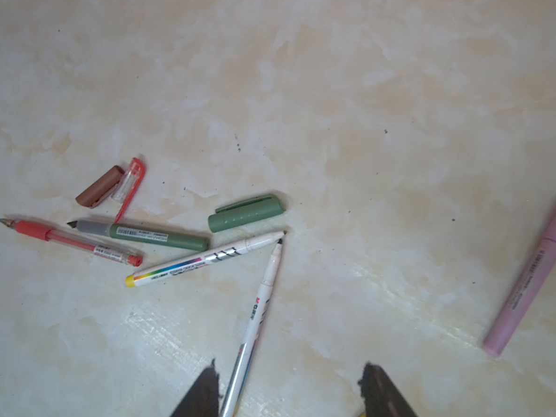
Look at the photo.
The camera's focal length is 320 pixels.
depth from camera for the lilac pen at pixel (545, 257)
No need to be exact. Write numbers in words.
Twenty centimetres.

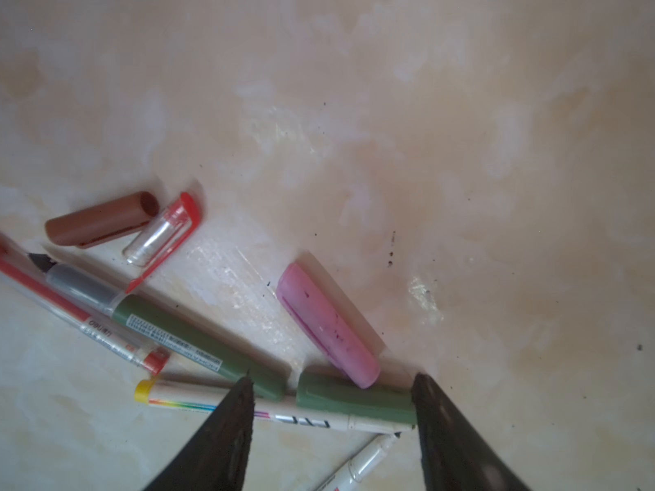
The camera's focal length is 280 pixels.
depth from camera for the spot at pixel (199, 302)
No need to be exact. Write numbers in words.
Thirteen centimetres.

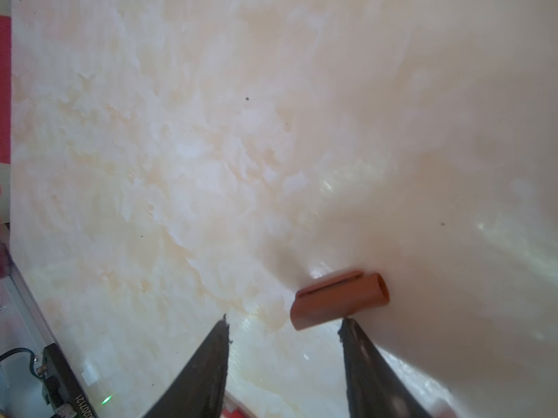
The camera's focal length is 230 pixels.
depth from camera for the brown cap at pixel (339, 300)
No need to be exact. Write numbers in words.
Ten centimetres.

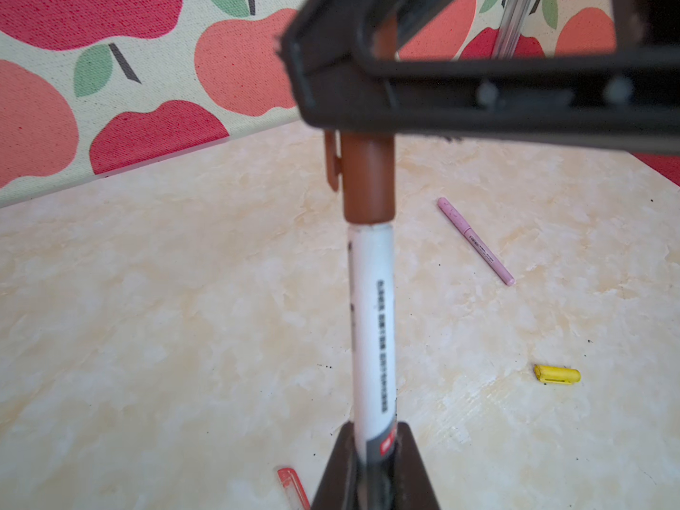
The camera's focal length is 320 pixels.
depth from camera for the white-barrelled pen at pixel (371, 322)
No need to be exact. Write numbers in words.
Seven centimetres.

